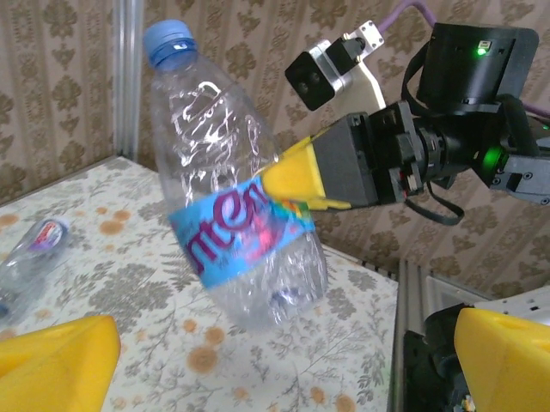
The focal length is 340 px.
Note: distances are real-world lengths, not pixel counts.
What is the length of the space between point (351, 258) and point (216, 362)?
0.391m

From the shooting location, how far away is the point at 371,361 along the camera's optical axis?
1.685ft

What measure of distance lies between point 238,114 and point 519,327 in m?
0.170

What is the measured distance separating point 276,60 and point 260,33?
0.188 feet

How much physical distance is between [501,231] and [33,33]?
3.012ft

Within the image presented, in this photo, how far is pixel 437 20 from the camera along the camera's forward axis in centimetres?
54.1

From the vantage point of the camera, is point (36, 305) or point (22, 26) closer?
point (36, 305)

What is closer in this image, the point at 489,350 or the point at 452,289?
the point at 489,350

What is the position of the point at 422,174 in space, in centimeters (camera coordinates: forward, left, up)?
(26.1, -11.3, 2.5)

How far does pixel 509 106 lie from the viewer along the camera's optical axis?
0.251 m

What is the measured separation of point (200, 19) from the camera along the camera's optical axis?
0.659 m

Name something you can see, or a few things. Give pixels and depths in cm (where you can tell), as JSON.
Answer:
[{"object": "clear bottle", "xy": [225, 146]}, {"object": "blue label", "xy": [245, 227], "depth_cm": 19.0}]

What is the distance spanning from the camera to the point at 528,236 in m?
0.649

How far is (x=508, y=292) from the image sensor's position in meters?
0.714

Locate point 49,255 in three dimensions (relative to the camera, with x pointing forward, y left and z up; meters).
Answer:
(0.512, 0.353, -0.075)

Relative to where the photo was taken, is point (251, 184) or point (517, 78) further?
point (517, 78)

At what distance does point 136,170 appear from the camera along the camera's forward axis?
2.558 feet

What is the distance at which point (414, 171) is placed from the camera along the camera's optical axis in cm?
22.2
